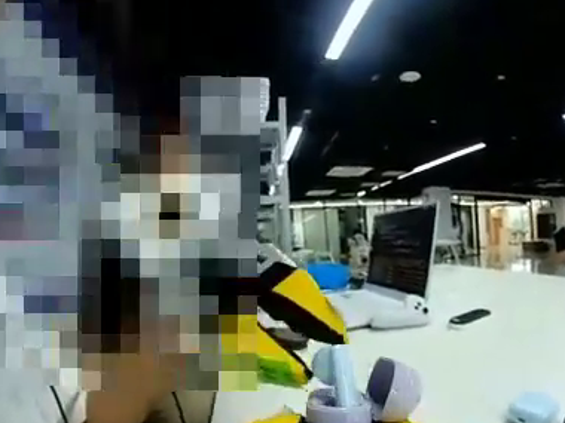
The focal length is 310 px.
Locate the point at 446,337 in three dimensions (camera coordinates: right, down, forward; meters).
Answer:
(0.286, 0.218, 0.463)

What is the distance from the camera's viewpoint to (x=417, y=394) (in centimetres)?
8.2

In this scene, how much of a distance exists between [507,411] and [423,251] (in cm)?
47.6

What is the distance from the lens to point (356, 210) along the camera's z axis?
17.695 feet

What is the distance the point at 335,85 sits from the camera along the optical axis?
323.4cm

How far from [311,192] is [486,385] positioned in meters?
5.48

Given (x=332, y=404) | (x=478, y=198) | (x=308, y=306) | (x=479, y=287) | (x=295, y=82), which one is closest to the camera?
(x=332, y=404)

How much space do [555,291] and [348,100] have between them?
128.47 inches

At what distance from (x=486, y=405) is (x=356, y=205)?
5317 mm

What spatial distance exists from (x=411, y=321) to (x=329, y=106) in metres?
3.47

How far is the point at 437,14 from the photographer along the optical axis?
1946 mm

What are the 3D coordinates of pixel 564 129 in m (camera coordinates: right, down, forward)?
(3.866, -1.448, 3.053)

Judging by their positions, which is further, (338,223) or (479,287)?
(338,223)

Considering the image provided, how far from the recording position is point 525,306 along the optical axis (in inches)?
21.75

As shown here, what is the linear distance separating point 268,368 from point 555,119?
4.72 metres

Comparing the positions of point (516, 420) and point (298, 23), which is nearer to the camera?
point (516, 420)

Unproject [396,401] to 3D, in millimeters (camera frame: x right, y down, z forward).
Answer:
(34, 58, 79)

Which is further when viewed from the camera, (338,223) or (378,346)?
(338,223)

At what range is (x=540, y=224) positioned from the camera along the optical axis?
163.96 inches

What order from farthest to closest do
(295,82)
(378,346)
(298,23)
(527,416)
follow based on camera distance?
(295,82), (298,23), (378,346), (527,416)

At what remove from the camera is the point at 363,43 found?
8.286 ft

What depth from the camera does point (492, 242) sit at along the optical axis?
4.46 m

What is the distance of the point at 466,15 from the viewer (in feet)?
6.10
